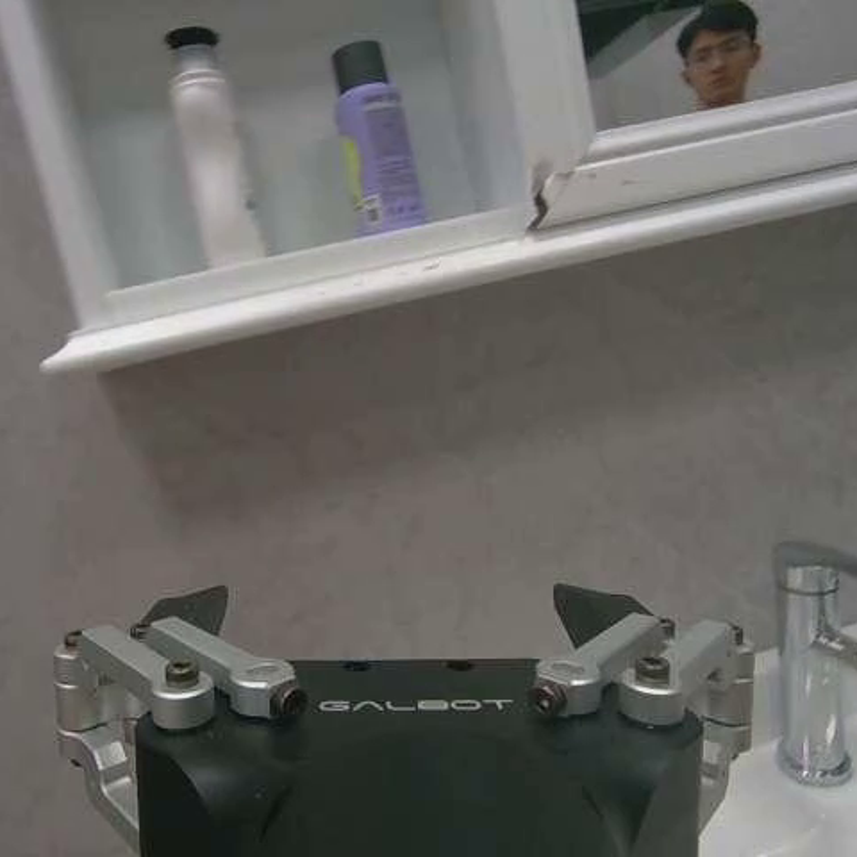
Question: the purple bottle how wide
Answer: 4.1 centimetres.

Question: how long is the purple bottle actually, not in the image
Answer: 12.1 centimetres.

